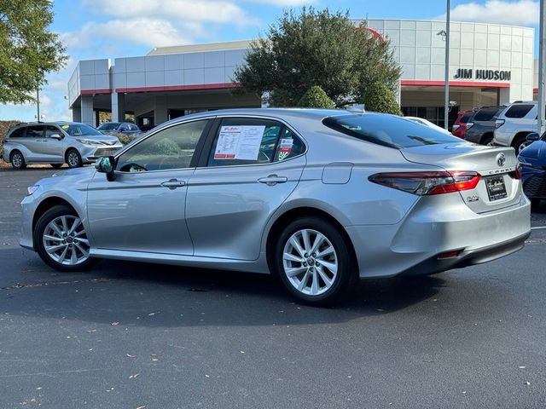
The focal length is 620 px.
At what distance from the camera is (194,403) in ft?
11.4

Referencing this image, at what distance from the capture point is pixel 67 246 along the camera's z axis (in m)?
6.65

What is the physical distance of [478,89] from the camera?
1937 inches

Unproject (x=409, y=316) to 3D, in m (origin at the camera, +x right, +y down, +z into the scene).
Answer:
(1.08, 0.89, 4.95)

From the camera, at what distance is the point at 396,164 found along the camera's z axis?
478 cm

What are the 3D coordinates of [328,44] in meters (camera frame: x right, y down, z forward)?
(2.49, -7.23, 28.08)

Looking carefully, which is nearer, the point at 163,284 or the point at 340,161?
the point at 340,161

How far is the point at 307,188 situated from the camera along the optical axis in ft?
16.6

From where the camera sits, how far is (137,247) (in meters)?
6.09

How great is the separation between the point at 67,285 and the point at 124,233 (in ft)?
2.53

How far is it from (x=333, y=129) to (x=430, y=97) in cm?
5003

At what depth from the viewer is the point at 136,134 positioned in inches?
1339

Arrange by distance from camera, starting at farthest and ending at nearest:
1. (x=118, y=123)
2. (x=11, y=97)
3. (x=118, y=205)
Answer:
(x=118, y=123) → (x=11, y=97) → (x=118, y=205)

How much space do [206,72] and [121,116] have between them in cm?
883

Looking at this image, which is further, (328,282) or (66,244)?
(66,244)

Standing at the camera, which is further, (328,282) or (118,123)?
(118,123)

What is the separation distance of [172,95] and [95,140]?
111 feet

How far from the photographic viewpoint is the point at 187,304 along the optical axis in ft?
17.7

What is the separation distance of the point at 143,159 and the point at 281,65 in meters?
23.9

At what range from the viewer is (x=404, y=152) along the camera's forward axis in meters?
4.87

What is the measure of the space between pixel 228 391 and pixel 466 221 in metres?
2.25

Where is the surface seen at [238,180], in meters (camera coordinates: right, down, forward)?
(-0.30, -0.21, 5.42)

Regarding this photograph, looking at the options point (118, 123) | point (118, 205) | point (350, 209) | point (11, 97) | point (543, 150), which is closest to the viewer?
point (350, 209)
